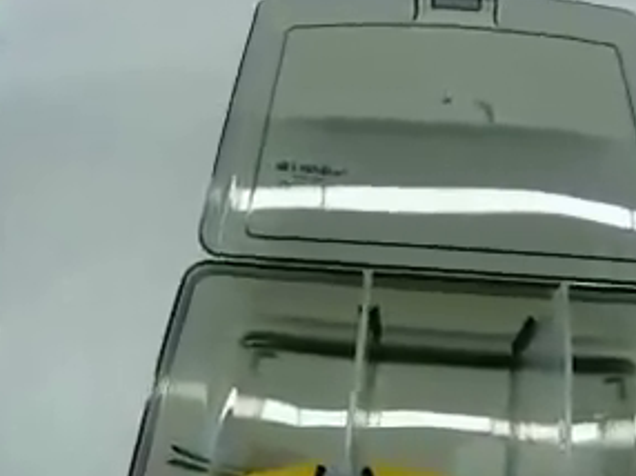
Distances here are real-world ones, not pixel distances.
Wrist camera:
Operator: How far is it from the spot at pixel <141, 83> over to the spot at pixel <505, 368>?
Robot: Taking depth into account, the spot at pixel <141, 83> and the spot at pixel <505, 368> are 0.277 meters apart.
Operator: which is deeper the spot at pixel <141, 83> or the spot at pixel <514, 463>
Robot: Between the spot at pixel <141, 83> and the spot at pixel <514, 463>, the object deeper in the scene is the spot at pixel <141, 83>.
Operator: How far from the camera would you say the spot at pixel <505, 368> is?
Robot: Measured from the camera, the spot at pixel <505, 368> is 0.151 meters away.
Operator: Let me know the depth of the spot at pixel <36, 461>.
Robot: The distance from the camera to the spot at pixel <36, 461> comes out to 0.156 meters.
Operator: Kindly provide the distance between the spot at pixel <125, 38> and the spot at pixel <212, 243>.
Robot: The actual distance between the spot at pixel <125, 38> and the spot at pixel <212, 243> is close to 0.280 meters.
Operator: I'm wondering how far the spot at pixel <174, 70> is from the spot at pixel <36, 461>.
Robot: Straight-line distance, the spot at pixel <36, 461> to the spot at pixel <174, 70>: 0.248 meters.
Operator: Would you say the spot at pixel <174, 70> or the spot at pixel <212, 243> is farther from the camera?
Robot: Of the spot at pixel <174, 70> and the spot at pixel <212, 243>, the more remote from the camera is the spot at pixel <174, 70>.
